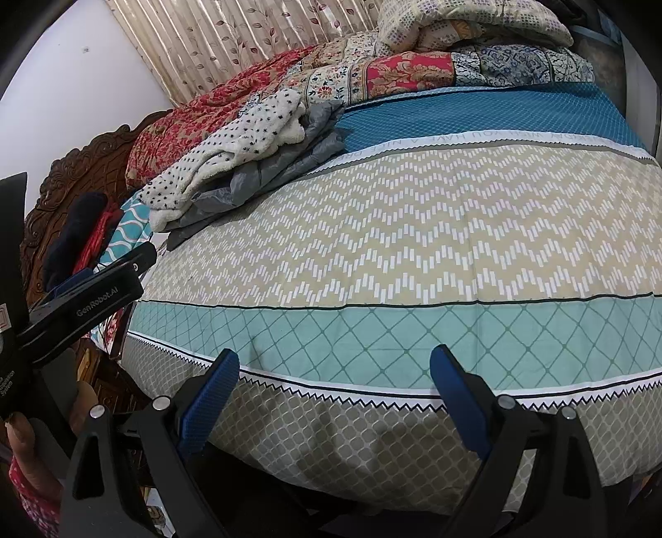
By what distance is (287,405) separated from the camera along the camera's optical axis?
0.722ft

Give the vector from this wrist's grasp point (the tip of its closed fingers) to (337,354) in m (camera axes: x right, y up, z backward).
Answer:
(0.004, -0.034, -0.102)

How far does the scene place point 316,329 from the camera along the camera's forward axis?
0.844ft

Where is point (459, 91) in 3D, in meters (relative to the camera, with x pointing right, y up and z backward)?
(0.327, 0.479, -0.454)

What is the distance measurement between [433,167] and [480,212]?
0.403 ft

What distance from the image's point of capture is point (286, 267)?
33.1 centimetres

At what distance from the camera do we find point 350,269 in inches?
11.17

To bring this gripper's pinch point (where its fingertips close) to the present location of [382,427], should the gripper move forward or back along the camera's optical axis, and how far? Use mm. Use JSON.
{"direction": "forward", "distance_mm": 46}

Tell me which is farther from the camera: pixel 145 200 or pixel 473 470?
pixel 145 200

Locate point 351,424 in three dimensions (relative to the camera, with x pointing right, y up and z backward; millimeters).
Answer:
(17, -121, -187)

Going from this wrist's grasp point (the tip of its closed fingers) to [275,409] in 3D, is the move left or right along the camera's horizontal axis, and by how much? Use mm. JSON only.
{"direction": "left", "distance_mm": 57}

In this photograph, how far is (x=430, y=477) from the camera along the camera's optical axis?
0.450 feet

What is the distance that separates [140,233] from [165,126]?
0.598 m

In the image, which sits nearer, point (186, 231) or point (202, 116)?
point (186, 231)

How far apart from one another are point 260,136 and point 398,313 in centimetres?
39.9

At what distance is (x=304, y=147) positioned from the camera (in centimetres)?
44.9

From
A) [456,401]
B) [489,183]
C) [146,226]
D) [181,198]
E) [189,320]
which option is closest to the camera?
[456,401]

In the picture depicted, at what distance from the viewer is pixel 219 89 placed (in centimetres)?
91.0

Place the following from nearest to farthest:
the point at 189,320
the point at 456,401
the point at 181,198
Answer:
1. the point at 456,401
2. the point at 189,320
3. the point at 181,198

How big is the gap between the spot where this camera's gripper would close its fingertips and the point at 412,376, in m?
0.099

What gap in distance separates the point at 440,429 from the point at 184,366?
32.8cm

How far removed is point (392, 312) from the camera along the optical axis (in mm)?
232

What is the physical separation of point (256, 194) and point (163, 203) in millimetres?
230

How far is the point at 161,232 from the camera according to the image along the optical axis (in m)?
0.508

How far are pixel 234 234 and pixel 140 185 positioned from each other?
87.4 centimetres

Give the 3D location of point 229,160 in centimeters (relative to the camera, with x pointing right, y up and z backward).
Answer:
(-20.0, 22.9, -42.6)

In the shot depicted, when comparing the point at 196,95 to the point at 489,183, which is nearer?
the point at 489,183
